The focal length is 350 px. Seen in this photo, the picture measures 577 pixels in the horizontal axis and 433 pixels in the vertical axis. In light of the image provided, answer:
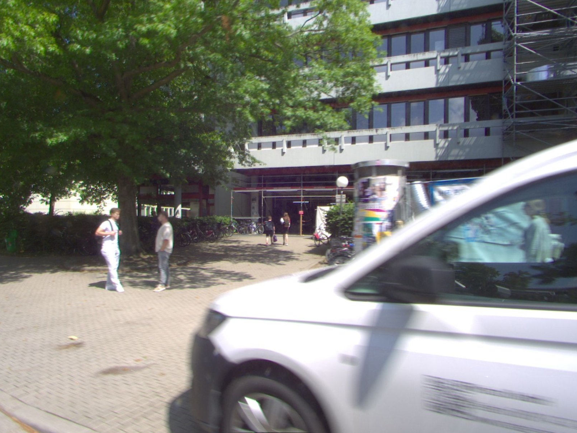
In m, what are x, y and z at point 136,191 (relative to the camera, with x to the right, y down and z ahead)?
(-5.22, -0.84, 11.85)

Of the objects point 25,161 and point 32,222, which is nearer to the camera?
point 25,161

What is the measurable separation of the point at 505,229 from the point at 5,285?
32.3 feet

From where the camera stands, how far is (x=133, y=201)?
1171 cm

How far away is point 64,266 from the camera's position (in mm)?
10637

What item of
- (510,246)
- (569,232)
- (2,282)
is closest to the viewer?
(510,246)

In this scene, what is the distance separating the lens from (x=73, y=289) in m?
7.47

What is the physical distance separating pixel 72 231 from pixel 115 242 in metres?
12.2

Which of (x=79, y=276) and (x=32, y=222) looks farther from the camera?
(x=32, y=222)

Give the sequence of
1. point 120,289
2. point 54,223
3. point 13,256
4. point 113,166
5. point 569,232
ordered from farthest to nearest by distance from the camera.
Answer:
point 54,223, point 13,256, point 113,166, point 120,289, point 569,232

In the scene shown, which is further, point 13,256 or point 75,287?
point 13,256

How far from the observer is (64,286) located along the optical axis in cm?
775

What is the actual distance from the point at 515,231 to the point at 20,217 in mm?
19821

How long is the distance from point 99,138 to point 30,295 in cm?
468

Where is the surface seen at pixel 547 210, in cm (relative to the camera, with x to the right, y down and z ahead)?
(93, -2, 133)

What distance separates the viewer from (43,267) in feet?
34.1

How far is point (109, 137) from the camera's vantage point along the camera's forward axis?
9.69 meters

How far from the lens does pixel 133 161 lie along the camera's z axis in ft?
34.9

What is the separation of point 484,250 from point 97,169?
12162 millimetres

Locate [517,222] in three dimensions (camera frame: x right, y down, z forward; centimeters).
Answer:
(89, 2, 143)

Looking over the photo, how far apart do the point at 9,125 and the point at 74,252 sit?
6.64m

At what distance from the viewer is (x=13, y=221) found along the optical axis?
15.6 metres

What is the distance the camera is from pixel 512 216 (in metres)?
1.40
